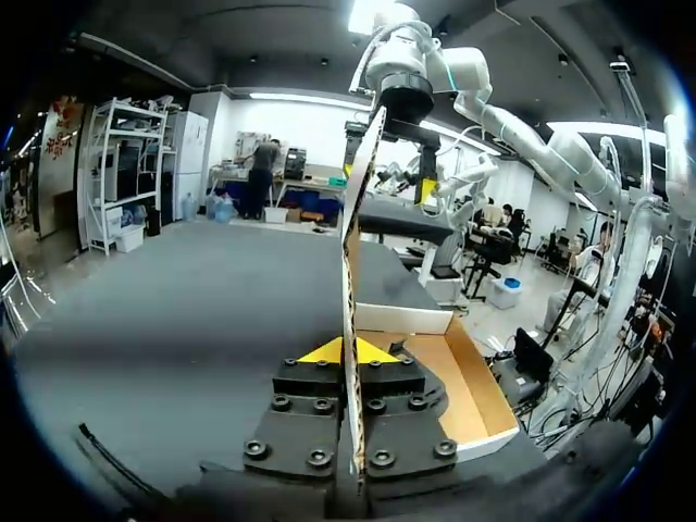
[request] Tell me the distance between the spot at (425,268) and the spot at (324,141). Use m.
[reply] Around 3.88 metres.
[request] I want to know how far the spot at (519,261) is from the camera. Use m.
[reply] Around 4.51 metres.
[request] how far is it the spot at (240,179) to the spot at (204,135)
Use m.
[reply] Around 1.26 metres.
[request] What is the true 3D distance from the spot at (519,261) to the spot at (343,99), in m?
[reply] Around 5.43 metres.
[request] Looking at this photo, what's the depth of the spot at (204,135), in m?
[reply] Around 3.39 metres.
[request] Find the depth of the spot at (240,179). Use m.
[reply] Around 3.94 metres.
